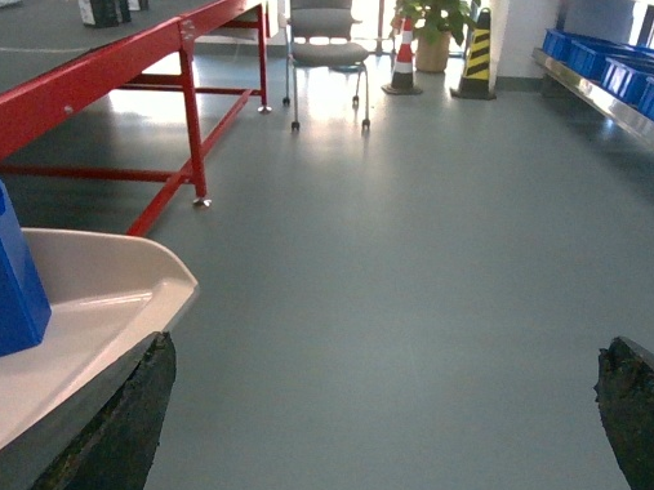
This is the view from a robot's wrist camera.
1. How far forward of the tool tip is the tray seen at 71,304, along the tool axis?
0.154 meters
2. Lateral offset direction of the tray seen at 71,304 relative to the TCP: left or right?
left
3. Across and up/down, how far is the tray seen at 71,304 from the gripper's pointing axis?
left: 0.164 meters, then down: 0.111 meters
